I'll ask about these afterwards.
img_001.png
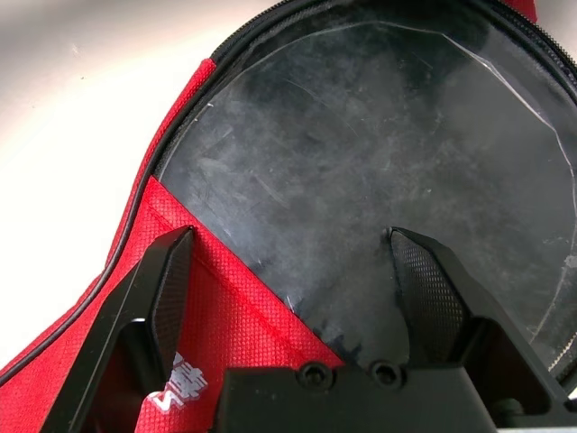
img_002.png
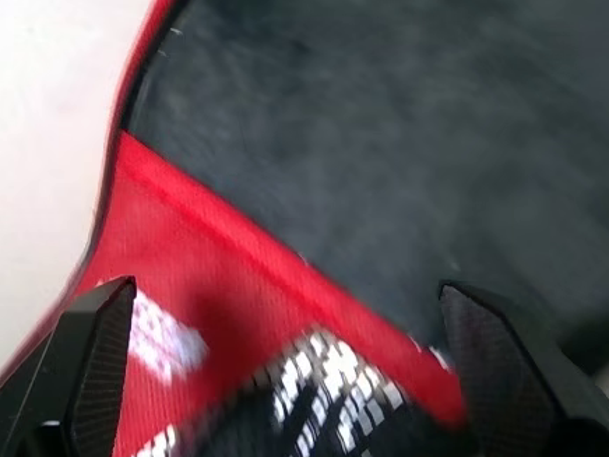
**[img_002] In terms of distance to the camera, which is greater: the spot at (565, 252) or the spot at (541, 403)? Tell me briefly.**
That would be the spot at (565, 252).

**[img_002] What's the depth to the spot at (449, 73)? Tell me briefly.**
Around 168 millimeters.

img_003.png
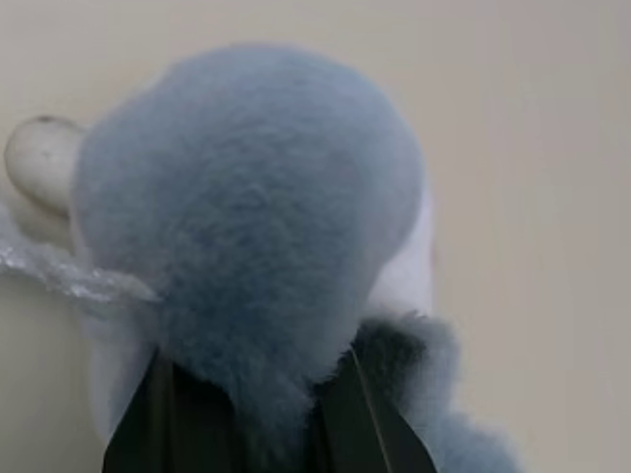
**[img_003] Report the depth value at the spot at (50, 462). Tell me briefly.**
Roughly 155 millimeters.

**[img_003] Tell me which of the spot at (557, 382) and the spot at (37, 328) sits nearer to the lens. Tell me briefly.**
Closer: the spot at (37, 328)

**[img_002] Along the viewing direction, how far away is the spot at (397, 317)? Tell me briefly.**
It's 155 millimeters away.

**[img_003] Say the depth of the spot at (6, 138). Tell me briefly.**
156 millimeters.

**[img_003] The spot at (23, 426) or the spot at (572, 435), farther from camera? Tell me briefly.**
Probably the spot at (572, 435).

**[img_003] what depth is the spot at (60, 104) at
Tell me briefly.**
162 millimeters from the camera.

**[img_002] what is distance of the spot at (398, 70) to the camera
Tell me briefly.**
171 millimeters or so.

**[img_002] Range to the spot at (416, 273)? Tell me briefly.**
Roughly 159 millimeters from the viewpoint.

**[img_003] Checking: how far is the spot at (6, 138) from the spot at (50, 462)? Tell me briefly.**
Straight line: 71 millimeters.

